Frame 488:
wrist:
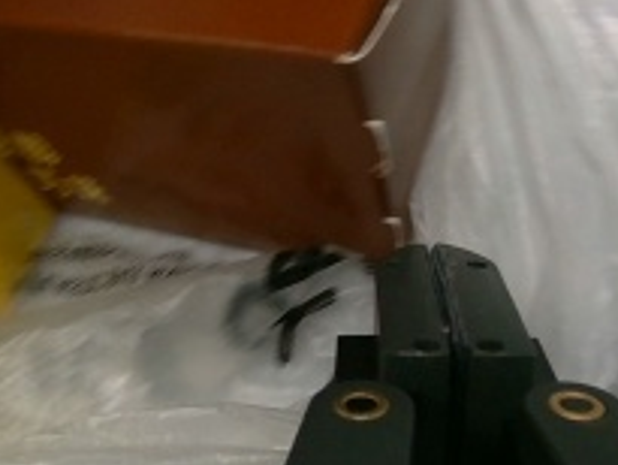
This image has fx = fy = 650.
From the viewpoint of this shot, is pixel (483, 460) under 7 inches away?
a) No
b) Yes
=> b
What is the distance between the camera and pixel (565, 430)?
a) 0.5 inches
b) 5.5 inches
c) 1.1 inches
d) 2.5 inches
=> d
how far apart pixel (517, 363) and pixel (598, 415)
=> 0.4 inches.
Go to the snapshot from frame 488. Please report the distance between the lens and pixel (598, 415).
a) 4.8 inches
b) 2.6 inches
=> b
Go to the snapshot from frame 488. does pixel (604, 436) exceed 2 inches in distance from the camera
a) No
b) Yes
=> b
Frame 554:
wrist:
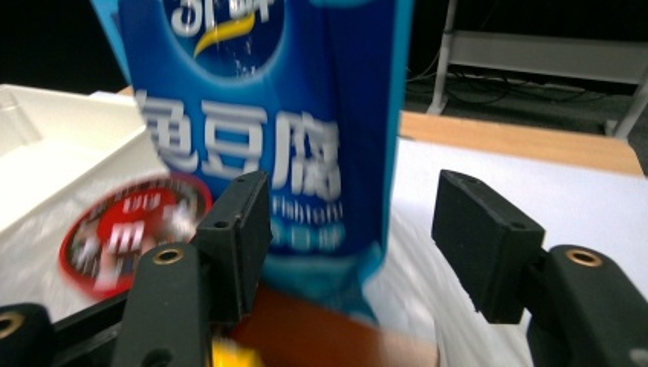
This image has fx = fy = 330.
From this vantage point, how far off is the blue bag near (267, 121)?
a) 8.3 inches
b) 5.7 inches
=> b
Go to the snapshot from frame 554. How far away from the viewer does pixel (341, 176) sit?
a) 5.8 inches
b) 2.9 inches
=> a
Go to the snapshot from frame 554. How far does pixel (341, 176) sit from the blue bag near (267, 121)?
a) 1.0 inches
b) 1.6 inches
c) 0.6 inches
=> b
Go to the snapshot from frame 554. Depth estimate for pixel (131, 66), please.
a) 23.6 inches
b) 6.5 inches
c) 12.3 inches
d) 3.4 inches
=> b
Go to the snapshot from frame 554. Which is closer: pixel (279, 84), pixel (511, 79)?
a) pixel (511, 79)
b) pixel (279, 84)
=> b
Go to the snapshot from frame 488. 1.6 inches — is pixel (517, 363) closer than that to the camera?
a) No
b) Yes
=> a
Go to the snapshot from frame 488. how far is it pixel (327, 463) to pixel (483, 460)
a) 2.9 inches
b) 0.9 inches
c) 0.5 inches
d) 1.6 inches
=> b
